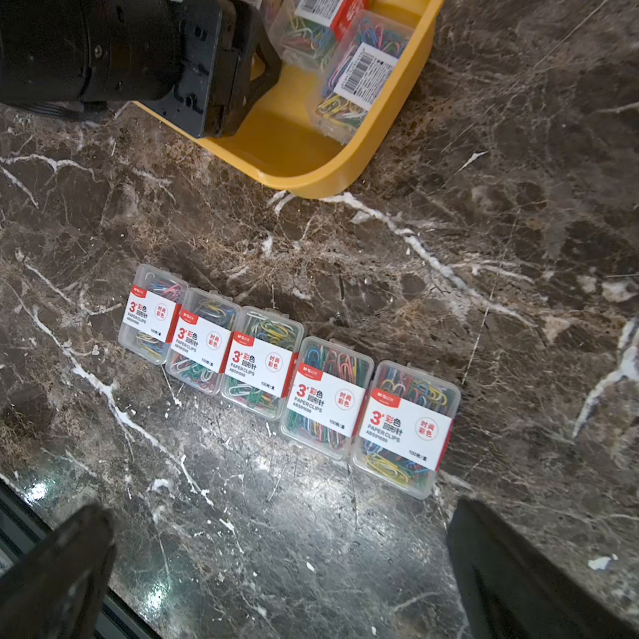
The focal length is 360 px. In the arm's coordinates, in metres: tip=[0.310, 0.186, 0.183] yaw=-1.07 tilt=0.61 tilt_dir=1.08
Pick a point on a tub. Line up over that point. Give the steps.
Tub: at (325, 176)
Going straight down, the gripper lands at: (364, 410)
Offset right in the picture ≈ -0.014 m
Offset up in the picture ≈ 0.128 m
Picture right, in the arm's axes = (cos(yaw), sin(yaw)) = (cos(-1.07), sin(-1.07)) = (0.480, -0.877)
Picture up, in the arm's axes = (-sin(yaw), cos(yaw)) = (0.877, 0.480)
Move = offset right × picture right + offset up × picture up = -0.014 × (0.480, -0.877) + 0.128 × (0.877, 0.480) = (0.106, 0.074) m
Target = tip + move = (0.310, 0.186) + (0.106, 0.074) = (0.416, 0.260) m
Distance to move = √(0.106² + 0.074²) = 0.129 m
Lined up to begin with (within 0.02 m)? 0.129 ≥ 0.02, so no
